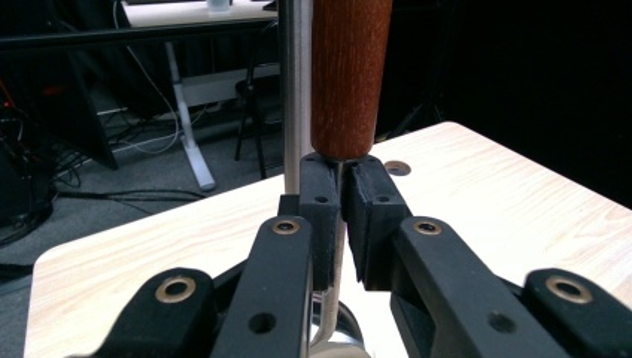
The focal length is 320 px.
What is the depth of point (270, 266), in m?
0.06
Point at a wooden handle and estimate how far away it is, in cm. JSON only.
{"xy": [349, 26], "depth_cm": 8.1}
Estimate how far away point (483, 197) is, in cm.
53.4
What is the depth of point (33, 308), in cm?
36.1
